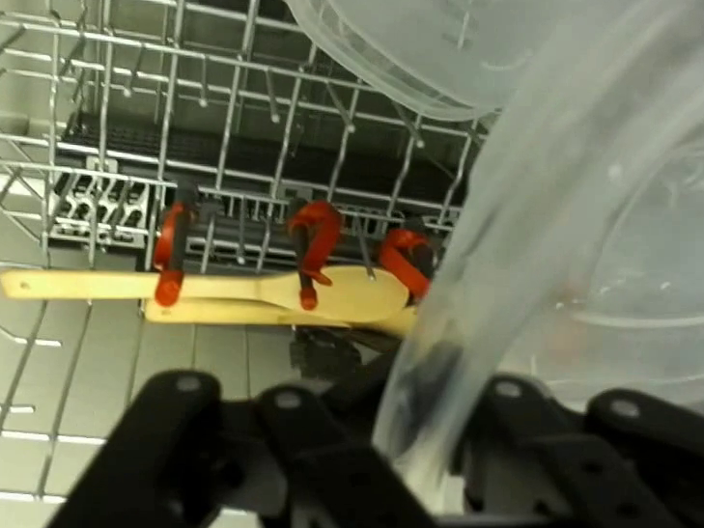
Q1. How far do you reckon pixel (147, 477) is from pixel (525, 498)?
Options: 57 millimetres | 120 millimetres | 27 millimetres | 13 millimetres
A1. 57 millimetres

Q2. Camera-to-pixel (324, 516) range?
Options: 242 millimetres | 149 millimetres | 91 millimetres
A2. 91 millimetres

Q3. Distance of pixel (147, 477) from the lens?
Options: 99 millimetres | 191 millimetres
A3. 99 millimetres

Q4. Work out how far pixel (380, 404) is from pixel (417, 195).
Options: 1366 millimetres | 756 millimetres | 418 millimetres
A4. 418 millimetres

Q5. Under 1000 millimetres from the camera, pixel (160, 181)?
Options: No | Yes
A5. Yes

